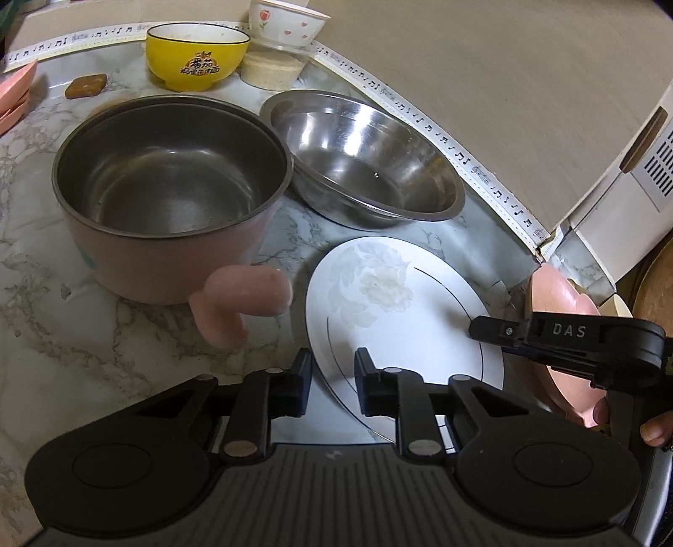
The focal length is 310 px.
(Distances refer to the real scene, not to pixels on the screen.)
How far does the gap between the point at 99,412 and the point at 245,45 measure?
36.7 cm

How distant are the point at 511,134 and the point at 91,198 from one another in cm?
33.2

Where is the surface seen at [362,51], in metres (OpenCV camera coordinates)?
(0.037, -0.293, 0.325)

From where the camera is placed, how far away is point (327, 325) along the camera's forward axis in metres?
0.18

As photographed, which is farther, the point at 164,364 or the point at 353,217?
the point at 353,217

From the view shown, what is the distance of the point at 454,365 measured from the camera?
19.9 cm

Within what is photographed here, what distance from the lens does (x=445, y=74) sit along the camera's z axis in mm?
264

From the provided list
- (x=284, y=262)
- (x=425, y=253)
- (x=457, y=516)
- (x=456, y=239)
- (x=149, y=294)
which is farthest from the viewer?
(x=456, y=239)

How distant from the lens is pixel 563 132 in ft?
0.66

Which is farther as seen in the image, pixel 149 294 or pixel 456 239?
pixel 456 239

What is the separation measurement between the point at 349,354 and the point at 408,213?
0.10 meters

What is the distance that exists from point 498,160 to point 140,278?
0.31m

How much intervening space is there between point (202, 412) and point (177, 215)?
12.8cm

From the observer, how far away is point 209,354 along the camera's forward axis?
5.89 inches

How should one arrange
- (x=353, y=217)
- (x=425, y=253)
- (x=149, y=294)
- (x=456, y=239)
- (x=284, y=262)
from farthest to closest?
1. (x=456, y=239)
2. (x=425, y=253)
3. (x=353, y=217)
4. (x=284, y=262)
5. (x=149, y=294)

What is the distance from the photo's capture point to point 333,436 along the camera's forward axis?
14.9cm

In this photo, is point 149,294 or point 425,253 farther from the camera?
point 425,253

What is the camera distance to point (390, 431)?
0.515 ft

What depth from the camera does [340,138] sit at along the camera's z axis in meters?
0.29

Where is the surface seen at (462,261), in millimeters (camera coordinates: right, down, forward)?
(125, -18, 286)

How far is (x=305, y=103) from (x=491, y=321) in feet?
0.79

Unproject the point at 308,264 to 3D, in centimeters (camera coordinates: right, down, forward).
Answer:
(-1.6, -1.1, 21.0)

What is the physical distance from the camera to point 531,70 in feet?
0.64
